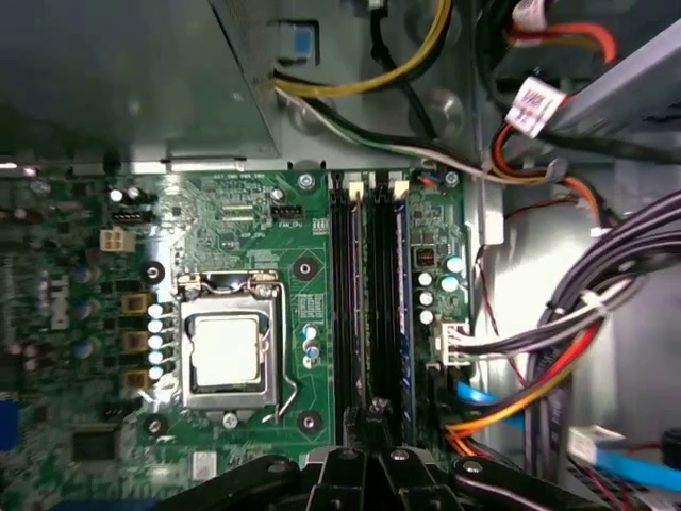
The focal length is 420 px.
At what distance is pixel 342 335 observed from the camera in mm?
205

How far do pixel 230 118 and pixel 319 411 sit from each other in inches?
5.49

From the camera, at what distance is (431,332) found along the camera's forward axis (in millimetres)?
201

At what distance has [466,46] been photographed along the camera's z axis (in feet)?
0.732

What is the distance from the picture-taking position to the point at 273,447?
0.671 feet

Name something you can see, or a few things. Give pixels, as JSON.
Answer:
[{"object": "cables", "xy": [553, 351]}]

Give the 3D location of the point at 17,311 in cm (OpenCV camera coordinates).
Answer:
(-15.8, 2.5, 20.5)

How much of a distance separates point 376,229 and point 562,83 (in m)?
0.127

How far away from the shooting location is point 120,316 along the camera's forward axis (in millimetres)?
204

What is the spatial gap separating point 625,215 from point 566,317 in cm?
4.9

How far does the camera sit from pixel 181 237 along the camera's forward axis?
208mm

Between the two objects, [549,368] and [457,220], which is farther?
[457,220]

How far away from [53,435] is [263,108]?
18.6cm

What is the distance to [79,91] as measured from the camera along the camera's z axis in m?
0.136

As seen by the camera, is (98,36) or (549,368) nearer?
(98,36)

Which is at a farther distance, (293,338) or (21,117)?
(293,338)

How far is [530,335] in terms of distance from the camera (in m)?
0.161

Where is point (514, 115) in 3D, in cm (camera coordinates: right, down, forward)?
(6.3, -5.2, 15.0)
